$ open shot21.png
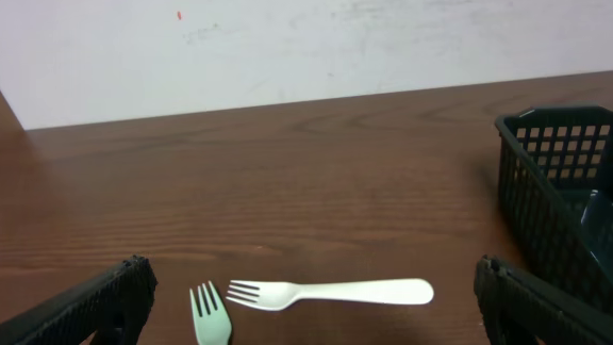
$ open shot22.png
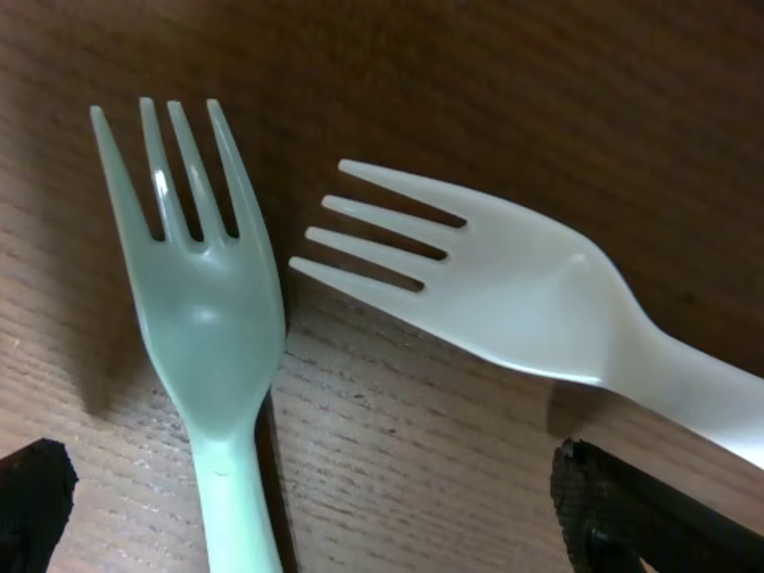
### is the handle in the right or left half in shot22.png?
Left

